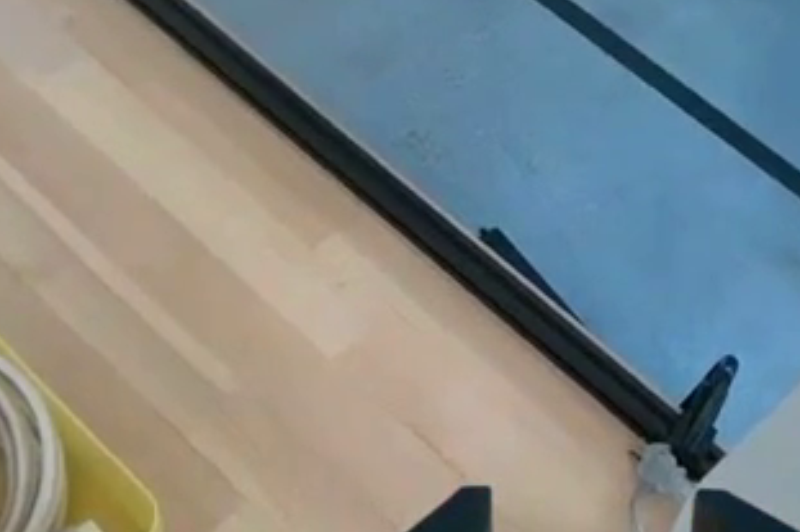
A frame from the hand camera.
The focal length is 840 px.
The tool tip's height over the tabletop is 36.5 cm.
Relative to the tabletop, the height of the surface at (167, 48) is 0.0 cm.
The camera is 46.6 cm above the tabletop.
